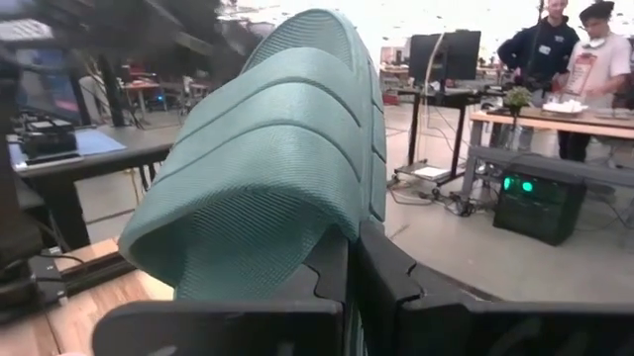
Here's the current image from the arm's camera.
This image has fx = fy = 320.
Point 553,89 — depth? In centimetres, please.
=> 268.7
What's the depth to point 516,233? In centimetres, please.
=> 244.4
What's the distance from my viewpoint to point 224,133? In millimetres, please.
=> 115
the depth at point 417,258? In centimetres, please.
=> 216.4
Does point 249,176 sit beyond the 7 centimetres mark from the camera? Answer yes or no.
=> yes
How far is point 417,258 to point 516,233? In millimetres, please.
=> 904
